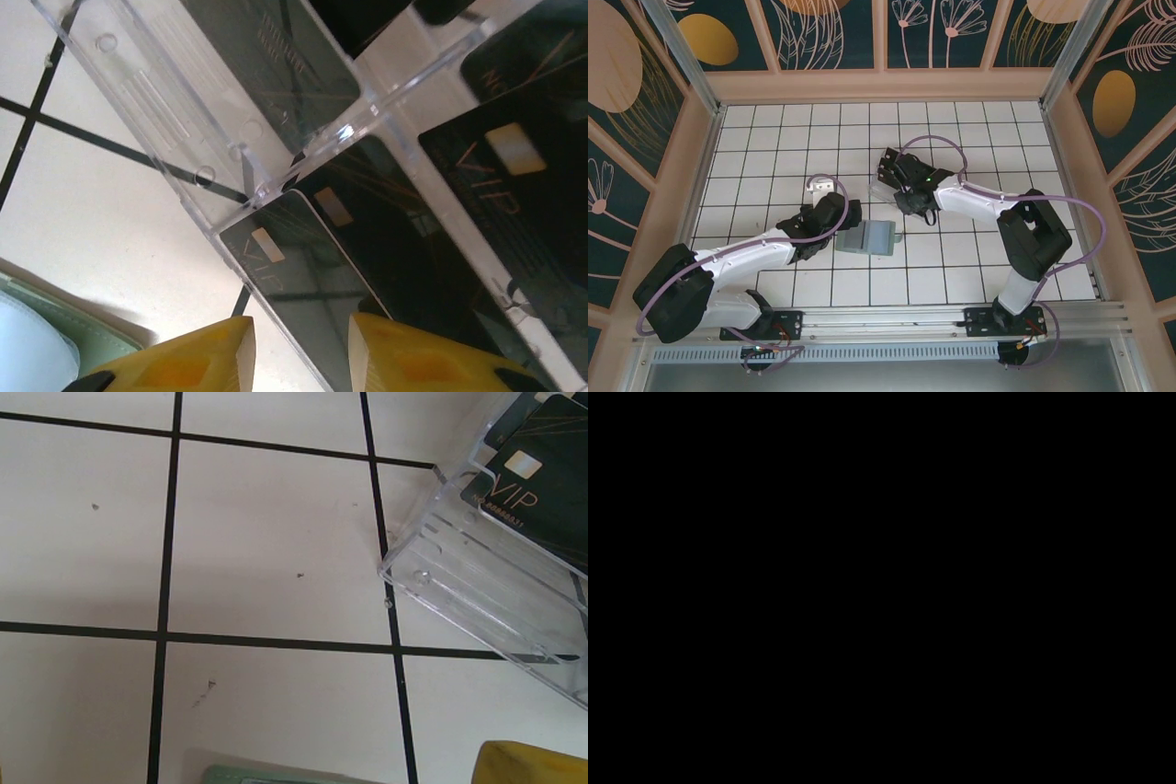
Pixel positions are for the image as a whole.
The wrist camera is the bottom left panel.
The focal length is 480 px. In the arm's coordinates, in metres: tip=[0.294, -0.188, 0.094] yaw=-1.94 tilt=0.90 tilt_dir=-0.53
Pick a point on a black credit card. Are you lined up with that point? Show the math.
Black credit card: at (562, 451)
Spot straight below the gripper: (187, 781)
Gap right in the picture ≈ 0.126 m
Gap up in the picture ≈ 0.112 m
Picture right, in the arm's axes = (cos(yaw), sin(yaw)) = (cos(-1.94), sin(-1.94)) = (-0.361, -0.933)
Picture up, in the arm's axes = (-sin(yaw), cos(yaw)) = (0.933, -0.361)
Move = gap right · picture right + gap up · picture up = 0.126 · (-0.361, -0.933) + 0.112 · (0.933, -0.361) = (0.059, -0.158) m
Goal = tip + move = (0.294, -0.188) + (0.059, -0.158) = (0.353, -0.346) m
Distance to move = √(0.059² + (-0.158)²) = 0.169 m
Lined up (within 0.02 m)? 0.169 ≥ 0.02, so no
